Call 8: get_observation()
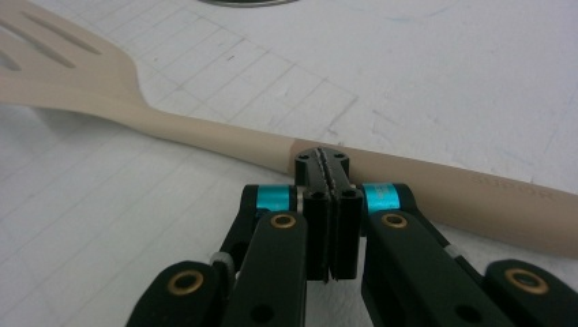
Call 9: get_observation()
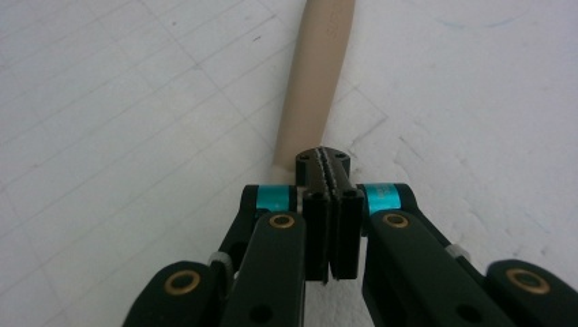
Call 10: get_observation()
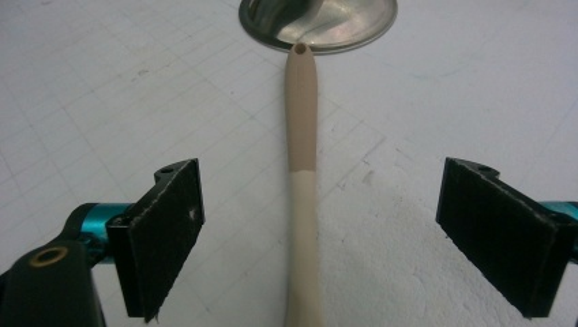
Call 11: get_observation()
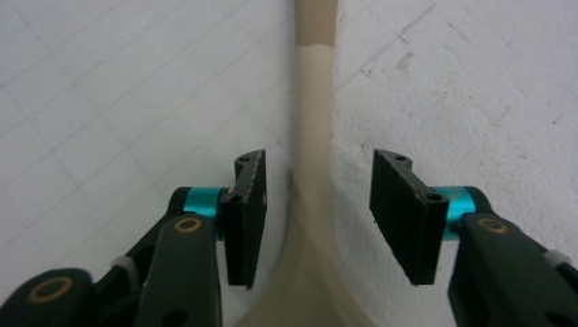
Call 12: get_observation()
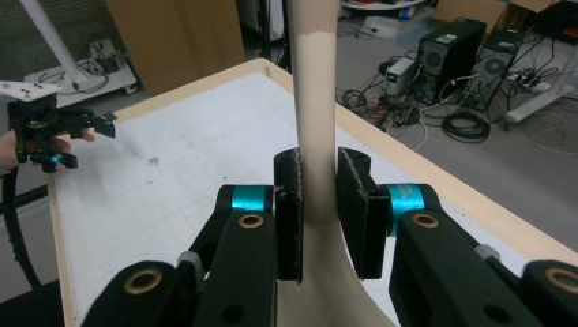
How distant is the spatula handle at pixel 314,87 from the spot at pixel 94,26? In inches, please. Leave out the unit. 102.3
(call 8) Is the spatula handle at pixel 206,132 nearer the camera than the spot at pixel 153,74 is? Yes.
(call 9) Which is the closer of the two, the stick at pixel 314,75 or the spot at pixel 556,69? stick at pixel 314,75
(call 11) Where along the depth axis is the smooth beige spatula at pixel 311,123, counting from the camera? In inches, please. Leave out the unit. 4.7
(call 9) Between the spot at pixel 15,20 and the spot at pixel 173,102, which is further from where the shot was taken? spot at pixel 15,20
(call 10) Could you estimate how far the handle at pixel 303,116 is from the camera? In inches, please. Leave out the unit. 7.5
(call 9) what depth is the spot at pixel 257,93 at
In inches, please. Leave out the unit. 5.3
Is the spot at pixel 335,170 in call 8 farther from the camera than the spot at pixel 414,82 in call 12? No.
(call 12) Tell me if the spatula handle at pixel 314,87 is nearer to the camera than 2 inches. No.
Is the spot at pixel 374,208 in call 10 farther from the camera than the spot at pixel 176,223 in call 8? Yes.
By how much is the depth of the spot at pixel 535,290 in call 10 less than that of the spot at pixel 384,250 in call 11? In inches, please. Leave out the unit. 1.8
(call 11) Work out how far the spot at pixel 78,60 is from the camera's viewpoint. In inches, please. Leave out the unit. 5.1
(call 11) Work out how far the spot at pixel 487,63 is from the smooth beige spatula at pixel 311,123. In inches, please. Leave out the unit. 3.2
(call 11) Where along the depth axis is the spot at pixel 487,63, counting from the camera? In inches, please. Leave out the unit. 4.9
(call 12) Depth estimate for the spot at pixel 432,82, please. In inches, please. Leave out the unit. 63.3
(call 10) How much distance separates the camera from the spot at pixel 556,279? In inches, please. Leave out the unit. 2.5
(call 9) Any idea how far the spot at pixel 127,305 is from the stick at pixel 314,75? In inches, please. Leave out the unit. 4.2
